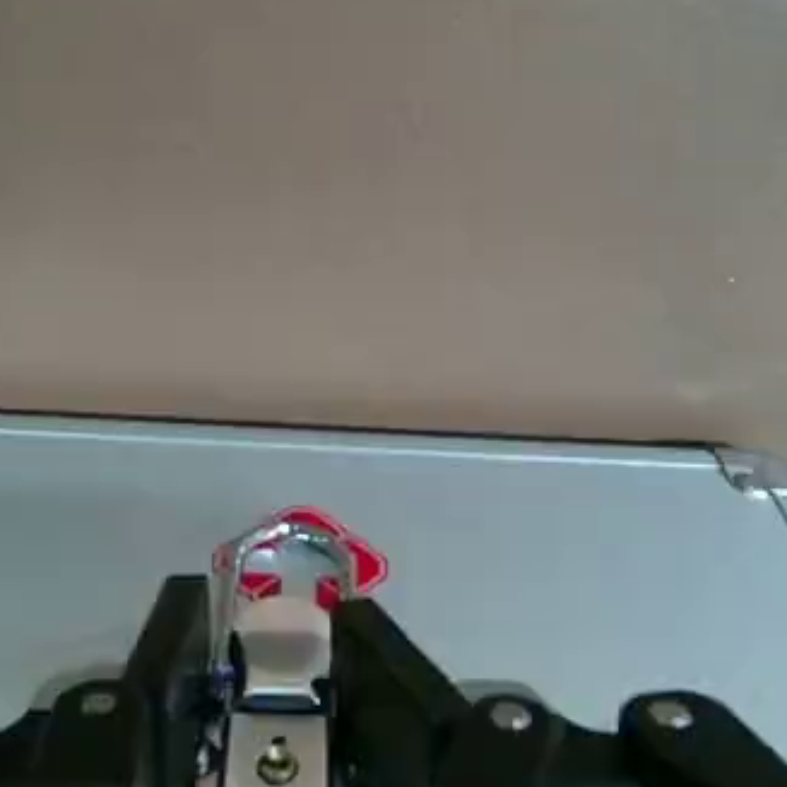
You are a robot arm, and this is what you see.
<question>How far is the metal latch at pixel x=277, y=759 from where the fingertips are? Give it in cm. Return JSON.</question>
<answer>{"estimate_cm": 2.2}</answer>
